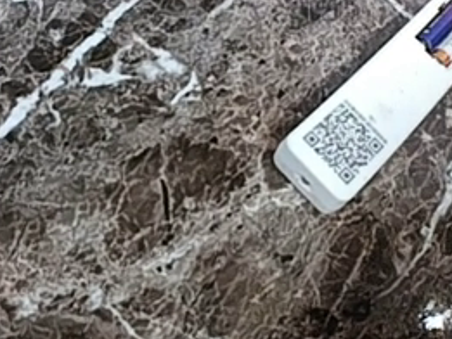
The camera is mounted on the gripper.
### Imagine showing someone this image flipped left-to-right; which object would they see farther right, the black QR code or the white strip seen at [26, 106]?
The white strip.

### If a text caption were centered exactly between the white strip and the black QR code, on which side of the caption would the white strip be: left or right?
Left.

